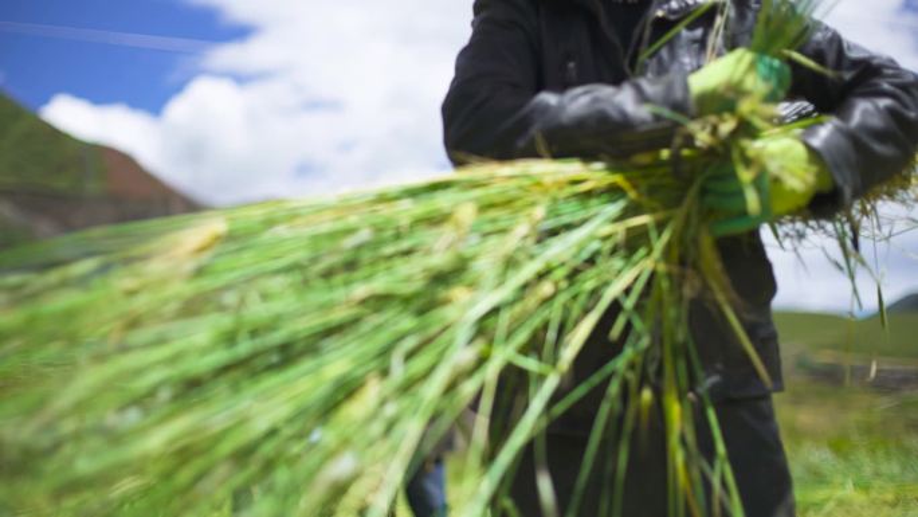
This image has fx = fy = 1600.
How far from the camera would you say the green glove near (767, 187) is?
A: 1.18 m
B: 3.22 m
C: 1.95 m
D: 0.71 m
C
Identify the one closer to the camera: the spot at pixel (462, 286) or the spot at pixel (624, 31).
A: the spot at pixel (624, 31)
B: the spot at pixel (462, 286)
B
What's the distance from my viewpoint to the spot at pixel (66, 399)?
A: 1.65 m
B: 3.35 m
C: 6.77 m
A
How far is the spot at pixel (265, 274) from me, looking through this camera?
A: 3.20 m
B: 0.59 m
C: 1.03 m
D: 1.82 m
D
